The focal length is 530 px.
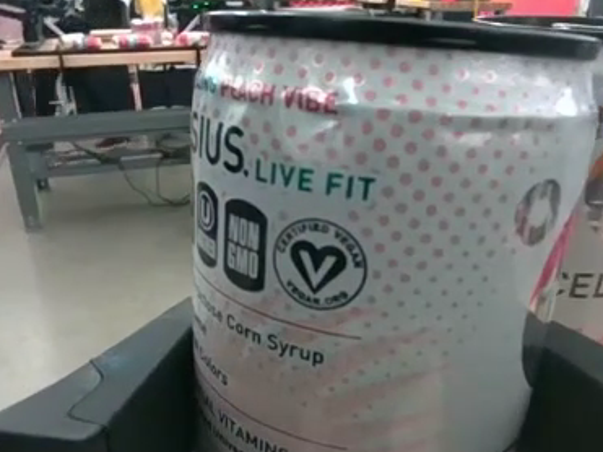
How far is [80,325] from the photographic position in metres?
1.886

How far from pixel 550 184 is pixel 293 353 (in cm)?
3.4

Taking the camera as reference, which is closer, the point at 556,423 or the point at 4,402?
the point at 556,423

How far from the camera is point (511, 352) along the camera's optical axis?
6.3cm

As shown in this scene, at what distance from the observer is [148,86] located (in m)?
2.749

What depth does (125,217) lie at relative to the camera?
2697mm

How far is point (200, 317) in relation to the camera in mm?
73

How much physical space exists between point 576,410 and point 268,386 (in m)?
0.045

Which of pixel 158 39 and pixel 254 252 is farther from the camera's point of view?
pixel 158 39

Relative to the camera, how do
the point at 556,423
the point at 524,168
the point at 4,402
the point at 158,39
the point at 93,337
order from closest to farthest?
1. the point at 524,168
2. the point at 556,423
3. the point at 4,402
4. the point at 93,337
5. the point at 158,39

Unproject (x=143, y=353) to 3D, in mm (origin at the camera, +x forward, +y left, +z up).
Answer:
(77, 23, -19)

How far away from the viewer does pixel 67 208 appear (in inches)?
109.17

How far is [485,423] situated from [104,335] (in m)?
1.946

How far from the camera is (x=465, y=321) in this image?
2.27 inches

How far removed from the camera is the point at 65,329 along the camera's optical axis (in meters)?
1.875

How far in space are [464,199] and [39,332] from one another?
2070 mm

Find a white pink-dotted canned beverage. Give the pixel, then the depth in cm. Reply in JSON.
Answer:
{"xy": [363, 223], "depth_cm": 5.3}

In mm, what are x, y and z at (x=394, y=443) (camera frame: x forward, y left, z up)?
(62, -11, -25)
